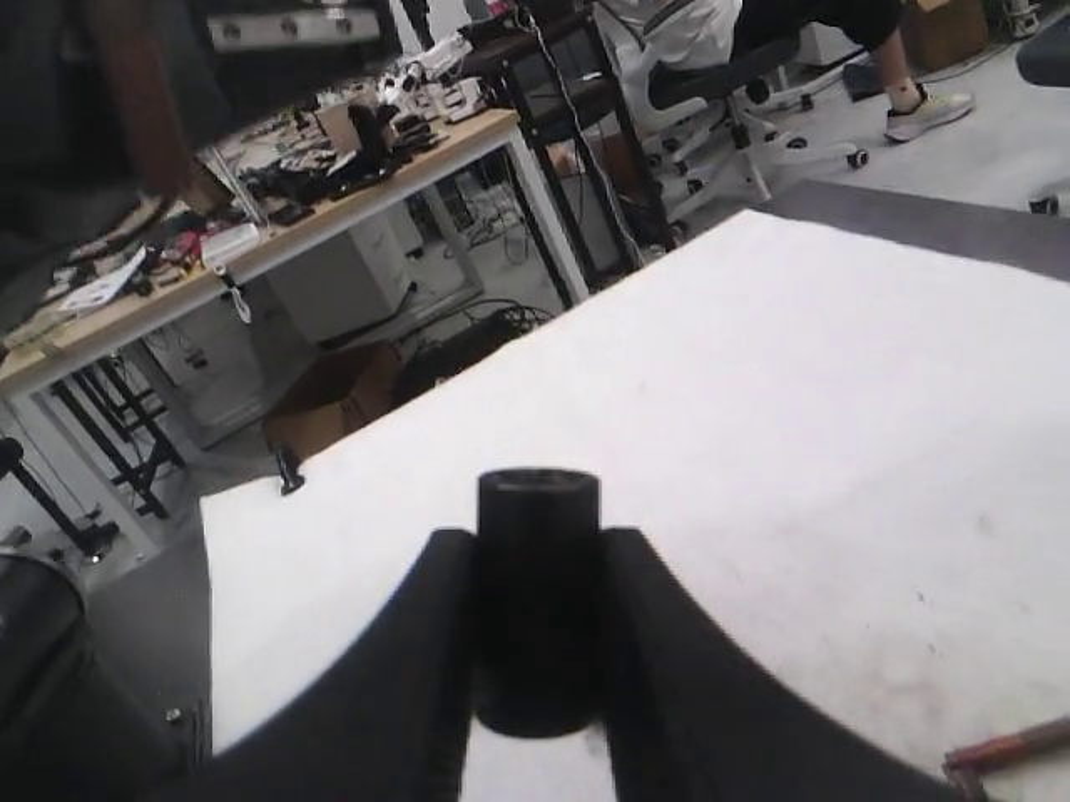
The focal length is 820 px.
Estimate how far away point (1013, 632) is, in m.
0.341
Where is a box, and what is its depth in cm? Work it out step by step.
Pixel: (346, 391)
Edge pixels: (265, 437), (398, 360)
Apparent span = √((398 − 265)² + (437 − 360)²) = 154 px
True span ≈ 39.5 cm
Distance from the camera = focal length × true span / apparent span = 820 × 39.5 / 154 = 210.3 cm
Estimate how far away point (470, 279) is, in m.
2.919
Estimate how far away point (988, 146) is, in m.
2.190
